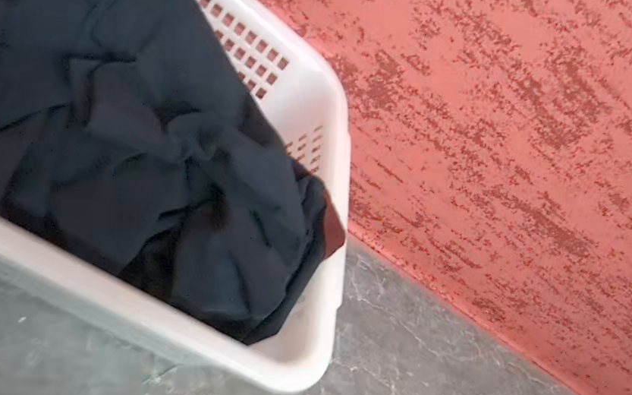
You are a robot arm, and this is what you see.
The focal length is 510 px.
Of the spot at (466, 393) and the spot at (177, 77), nearest the camera position is the spot at (177, 77).
Of the two, the spot at (212, 162) and the spot at (124, 139), the farther is the spot at (212, 162).
The nearer to the camera, of the spot at (354, 389) and the spot at (213, 126), is the spot at (213, 126).
The distance from the camera to the spot at (392, 252) is 561 mm.
